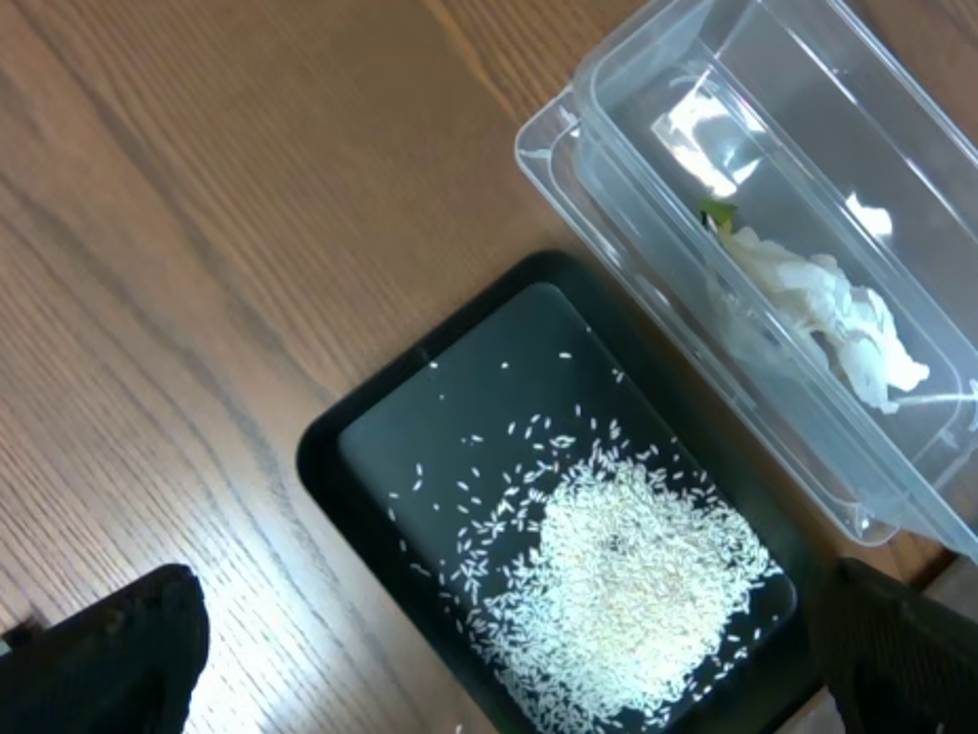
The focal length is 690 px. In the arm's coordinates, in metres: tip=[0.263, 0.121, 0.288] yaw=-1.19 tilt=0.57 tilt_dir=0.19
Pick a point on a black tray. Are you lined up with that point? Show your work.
Black tray: at (537, 354)
Spot straight below the gripper: (437, 471)
Gap right in the image ≈ 0.056 m
Gap up in the image ≈ 0.068 m
Image right, in the arm's axes = (cos(yaw), sin(yaw)) = (cos(-1.19), sin(-1.19)) = (0.372, -0.928)
Image up, in the arm's axes = (-sin(yaw), cos(yaw)) = (0.928, 0.372)
Move = gap right * image right + gap up * image up = 0.056 * (0.372, -0.928) + 0.068 * (0.928, 0.372) = (0.084, -0.027) m
Target = tip + move = (0.263, 0.121) + (0.084, -0.027) = (0.347, 0.094) m
Length of the move = sqrt(0.084^2 + (-0.027)^2) = 0.088 m
Lined up (within 0.02 m)? 0.088 >= 0.02, so no
